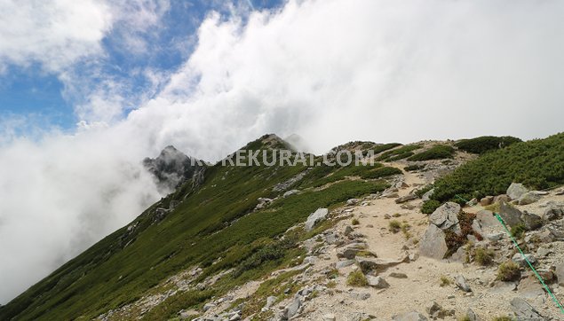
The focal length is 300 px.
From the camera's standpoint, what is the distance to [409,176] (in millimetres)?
39594

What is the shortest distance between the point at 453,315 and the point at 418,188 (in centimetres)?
2068

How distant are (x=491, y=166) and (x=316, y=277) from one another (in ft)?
59.1

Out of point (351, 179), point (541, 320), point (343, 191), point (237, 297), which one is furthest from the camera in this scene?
point (351, 179)

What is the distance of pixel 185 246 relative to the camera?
57.8 m

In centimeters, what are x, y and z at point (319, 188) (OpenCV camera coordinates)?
(595, 446, 4741)

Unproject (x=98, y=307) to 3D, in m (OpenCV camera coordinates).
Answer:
(-31.61, 25.27, 51.12)

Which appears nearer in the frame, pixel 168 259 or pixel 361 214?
pixel 361 214

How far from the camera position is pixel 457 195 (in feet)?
68.7

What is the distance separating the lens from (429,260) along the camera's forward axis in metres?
14.9

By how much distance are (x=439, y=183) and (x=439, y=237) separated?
1053 cm

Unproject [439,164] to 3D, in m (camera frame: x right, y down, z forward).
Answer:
(22.70, 0.58, 42.94)

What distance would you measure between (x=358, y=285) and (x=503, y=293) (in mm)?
5493

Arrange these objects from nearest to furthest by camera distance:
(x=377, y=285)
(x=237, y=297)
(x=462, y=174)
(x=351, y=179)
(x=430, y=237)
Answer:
(x=377, y=285), (x=430, y=237), (x=237, y=297), (x=462, y=174), (x=351, y=179)

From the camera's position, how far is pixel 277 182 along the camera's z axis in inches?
3004

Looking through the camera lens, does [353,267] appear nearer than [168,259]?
Yes

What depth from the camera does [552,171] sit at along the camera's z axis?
1814 centimetres

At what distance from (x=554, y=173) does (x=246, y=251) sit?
24.4 metres

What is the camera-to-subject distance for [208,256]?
3759 cm

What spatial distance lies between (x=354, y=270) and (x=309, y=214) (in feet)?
61.4

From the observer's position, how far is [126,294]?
146 ft

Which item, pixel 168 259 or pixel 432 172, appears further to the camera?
pixel 168 259

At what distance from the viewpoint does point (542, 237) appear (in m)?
12.1
